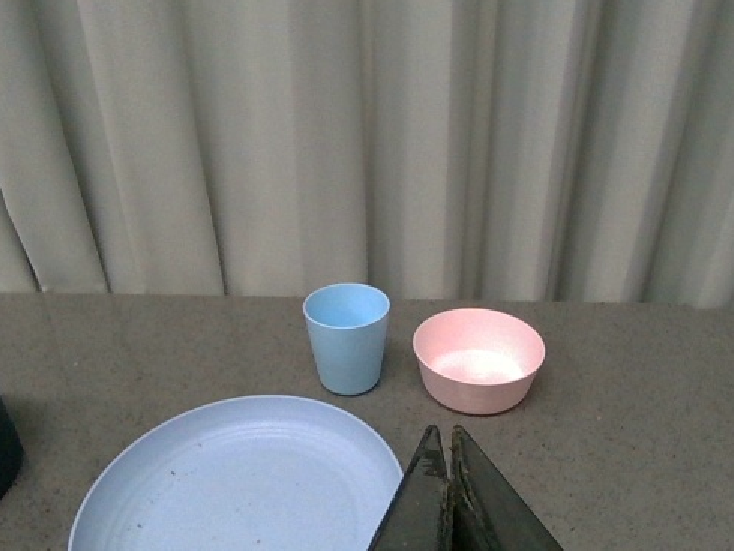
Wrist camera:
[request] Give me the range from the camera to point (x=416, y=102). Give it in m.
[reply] 0.618 meters
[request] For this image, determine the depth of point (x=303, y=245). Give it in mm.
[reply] 683 millimeters
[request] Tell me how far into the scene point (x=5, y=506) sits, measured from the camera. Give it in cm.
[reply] 44.3 centimeters
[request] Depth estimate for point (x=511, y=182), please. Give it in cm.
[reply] 66.9 centimeters
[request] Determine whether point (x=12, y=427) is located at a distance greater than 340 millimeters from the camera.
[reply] yes
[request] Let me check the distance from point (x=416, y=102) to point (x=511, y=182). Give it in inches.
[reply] 5.6 inches
